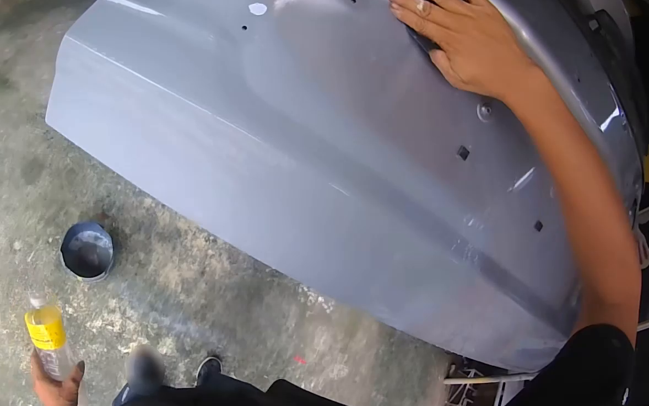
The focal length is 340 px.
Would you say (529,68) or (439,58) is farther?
(439,58)

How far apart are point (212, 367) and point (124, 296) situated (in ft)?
1.633

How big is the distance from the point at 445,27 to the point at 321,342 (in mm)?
1628

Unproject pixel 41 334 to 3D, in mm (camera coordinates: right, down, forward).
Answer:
(-469, 227, 395)

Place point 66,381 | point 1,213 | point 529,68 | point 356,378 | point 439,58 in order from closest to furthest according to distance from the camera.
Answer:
point 529,68 → point 439,58 → point 66,381 → point 1,213 → point 356,378

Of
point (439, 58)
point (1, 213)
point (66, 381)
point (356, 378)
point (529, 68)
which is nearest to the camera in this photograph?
point (529, 68)

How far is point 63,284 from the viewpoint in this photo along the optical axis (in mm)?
1102

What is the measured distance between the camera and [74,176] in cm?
127.9

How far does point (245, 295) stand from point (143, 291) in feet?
1.564

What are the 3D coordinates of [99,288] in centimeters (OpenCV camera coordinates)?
(-94.2, 36.5, 118.7)

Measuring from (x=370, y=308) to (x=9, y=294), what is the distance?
4.811 feet

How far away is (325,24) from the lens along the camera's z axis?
358mm

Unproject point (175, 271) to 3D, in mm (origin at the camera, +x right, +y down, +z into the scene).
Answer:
(-663, 308, 1406)

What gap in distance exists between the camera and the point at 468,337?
53.3 centimetres

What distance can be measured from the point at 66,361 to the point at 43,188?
1.172 metres

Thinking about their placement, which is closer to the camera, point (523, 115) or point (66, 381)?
point (523, 115)

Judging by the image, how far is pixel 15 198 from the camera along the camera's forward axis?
1.072m

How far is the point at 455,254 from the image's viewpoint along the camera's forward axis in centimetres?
45.2

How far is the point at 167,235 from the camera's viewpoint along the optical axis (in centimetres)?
143.4

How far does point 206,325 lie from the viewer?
54.42 inches

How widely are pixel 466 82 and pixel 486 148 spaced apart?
0.131m

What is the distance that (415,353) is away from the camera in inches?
75.90

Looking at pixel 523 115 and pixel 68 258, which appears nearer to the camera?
pixel 523 115
